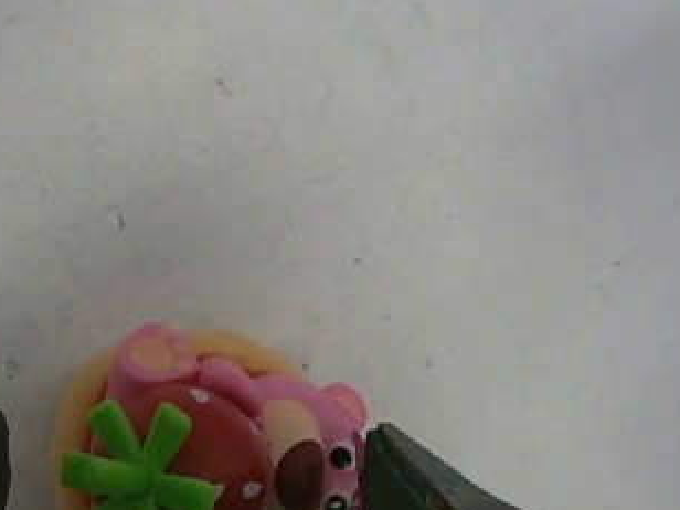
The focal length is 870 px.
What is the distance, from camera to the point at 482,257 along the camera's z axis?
0.227m

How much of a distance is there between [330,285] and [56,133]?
0.231ft

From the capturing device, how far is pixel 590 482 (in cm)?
23.9

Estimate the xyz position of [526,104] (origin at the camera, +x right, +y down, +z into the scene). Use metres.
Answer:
(0.047, -0.038, 0.239)

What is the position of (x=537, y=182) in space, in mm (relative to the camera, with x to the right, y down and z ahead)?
(50, -18, 238)

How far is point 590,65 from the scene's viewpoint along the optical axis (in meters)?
0.251

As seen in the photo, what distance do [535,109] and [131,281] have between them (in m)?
0.119

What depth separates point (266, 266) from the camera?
19.6 cm

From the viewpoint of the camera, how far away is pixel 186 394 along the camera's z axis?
137mm

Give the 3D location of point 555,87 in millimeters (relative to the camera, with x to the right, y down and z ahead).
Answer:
(55, -43, 244)

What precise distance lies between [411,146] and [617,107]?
69mm

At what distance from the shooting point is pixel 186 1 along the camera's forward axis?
0.193m

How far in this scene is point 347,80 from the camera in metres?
0.212

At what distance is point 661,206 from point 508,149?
0.180ft

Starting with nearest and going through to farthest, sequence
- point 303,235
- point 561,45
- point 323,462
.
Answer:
point 323,462 → point 303,235 → point 561,45

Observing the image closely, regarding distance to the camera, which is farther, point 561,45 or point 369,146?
point 561,45

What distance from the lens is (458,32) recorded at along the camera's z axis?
23.0 cm

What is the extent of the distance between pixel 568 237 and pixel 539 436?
0.053 metres

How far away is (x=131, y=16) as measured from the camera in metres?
0.186

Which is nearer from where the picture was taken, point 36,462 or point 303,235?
point 36,462

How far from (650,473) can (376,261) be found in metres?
0.104

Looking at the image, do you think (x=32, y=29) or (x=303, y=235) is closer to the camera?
(x=32, y=29)

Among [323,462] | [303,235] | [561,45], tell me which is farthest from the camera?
[561,45]
